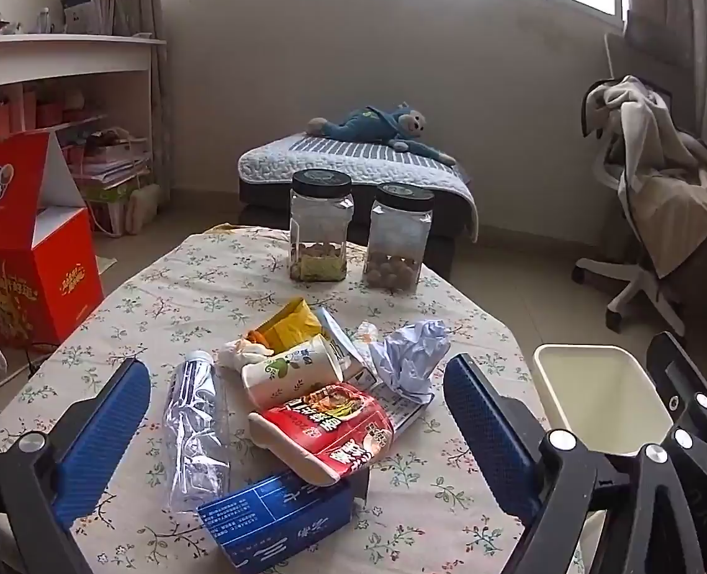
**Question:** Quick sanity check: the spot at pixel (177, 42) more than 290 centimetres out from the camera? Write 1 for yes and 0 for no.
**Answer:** 0

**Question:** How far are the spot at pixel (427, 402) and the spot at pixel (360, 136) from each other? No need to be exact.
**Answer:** 92 centimetres.

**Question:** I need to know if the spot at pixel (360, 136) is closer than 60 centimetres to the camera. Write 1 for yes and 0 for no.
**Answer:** 0

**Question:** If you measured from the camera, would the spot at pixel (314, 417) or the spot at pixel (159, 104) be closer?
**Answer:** The spot at pixel (314, 417).

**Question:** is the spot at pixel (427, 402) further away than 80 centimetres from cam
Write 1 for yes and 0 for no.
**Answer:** 0

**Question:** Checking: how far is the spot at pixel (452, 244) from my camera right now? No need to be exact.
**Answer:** 91 centimetres.

